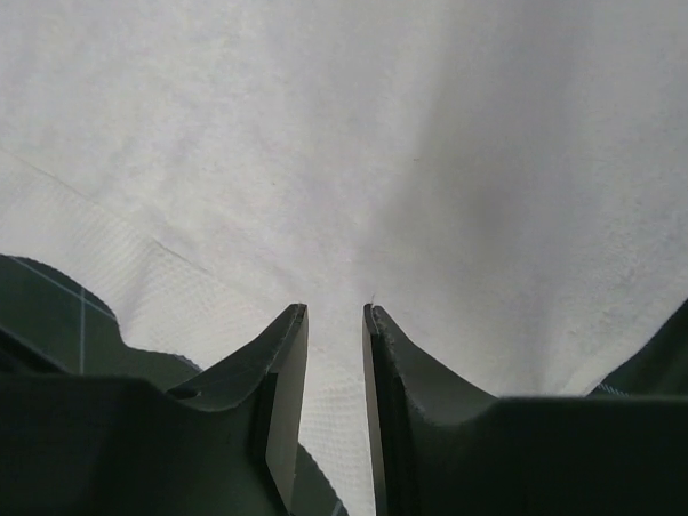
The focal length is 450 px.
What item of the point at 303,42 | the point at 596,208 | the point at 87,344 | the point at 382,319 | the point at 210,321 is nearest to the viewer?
the point at 382,319

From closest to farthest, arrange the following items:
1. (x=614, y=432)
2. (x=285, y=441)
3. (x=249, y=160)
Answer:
(x=614, y=432) < (x=285, y=441) < (x=249, y=160)

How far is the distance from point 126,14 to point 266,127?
0.297 feet

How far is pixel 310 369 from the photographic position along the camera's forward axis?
0.235m

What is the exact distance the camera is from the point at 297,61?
0.187 metres

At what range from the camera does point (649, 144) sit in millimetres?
148

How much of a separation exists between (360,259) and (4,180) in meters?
0.246

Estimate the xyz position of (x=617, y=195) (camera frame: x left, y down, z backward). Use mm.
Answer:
(-96, -22, -156)

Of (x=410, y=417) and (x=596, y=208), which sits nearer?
(x=410, y=417)

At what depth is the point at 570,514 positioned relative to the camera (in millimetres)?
29

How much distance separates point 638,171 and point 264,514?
0.155 metres

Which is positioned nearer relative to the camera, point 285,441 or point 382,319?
point 285,441

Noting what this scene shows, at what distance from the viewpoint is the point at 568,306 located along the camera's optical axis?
17.4 cm

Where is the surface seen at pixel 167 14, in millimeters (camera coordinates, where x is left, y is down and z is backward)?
(81, -111, -203)

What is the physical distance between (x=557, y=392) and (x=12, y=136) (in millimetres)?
331

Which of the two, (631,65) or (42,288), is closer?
(631,65)

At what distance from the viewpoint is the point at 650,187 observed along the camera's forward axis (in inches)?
5.97

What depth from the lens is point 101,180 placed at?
25.6 centimetres

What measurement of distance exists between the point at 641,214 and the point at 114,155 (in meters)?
0.250

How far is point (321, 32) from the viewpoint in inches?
7.05

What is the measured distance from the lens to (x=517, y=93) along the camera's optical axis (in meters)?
0.160

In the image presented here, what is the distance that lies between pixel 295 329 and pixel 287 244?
10.6 cm

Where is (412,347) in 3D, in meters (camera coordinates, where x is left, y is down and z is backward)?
(-0.016, 0.021, -0.105)
